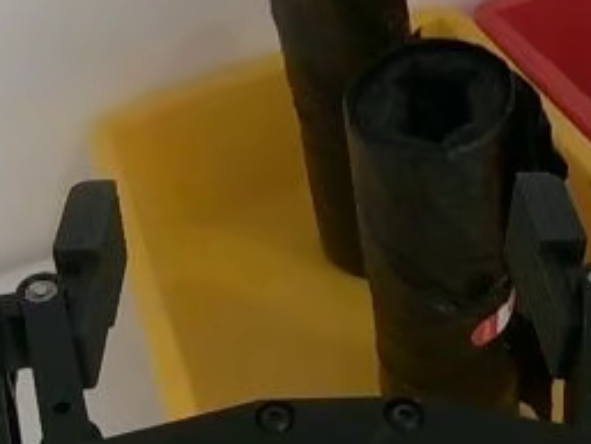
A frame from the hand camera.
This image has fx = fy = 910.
depth of the surface at column 472, row 24 41.2 cm
Find the distance between the surface at column 327, row 433 and the camera. 12.0 cm
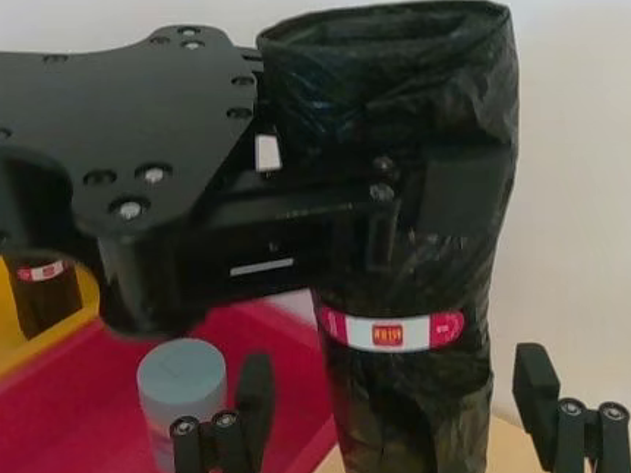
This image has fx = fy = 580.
depth of the surface at column 460, row 302 12.7 cm
Find the distance between the surface at column 258, row 235 and the camera. 11.2 cm
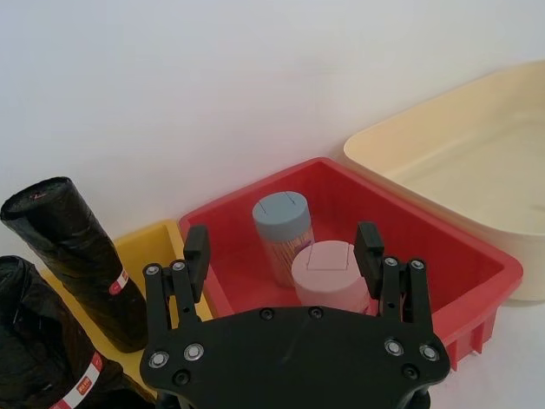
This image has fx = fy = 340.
depth of the surface at column 169, row 29 29.7 cm
Find the distance between the surface at column 171, row 234 and the camera. 33.8 cm
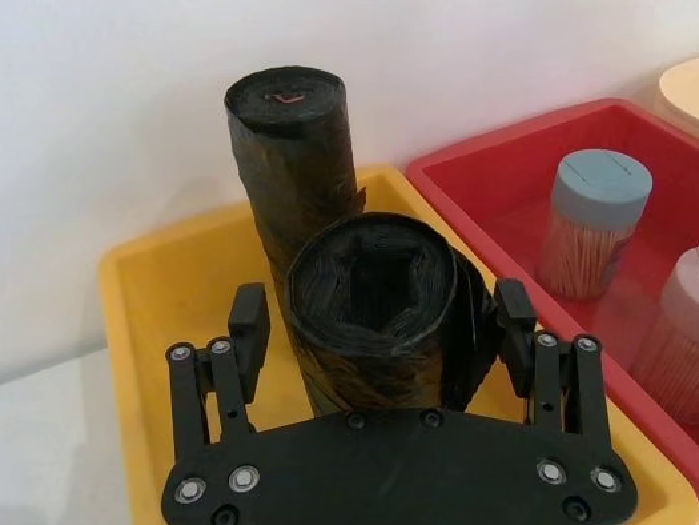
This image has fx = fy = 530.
depth of the surface at column 80, row 339 31.6 cm
Find the distance between the surface at column 290, row 216 and the camera. 21.5 cm
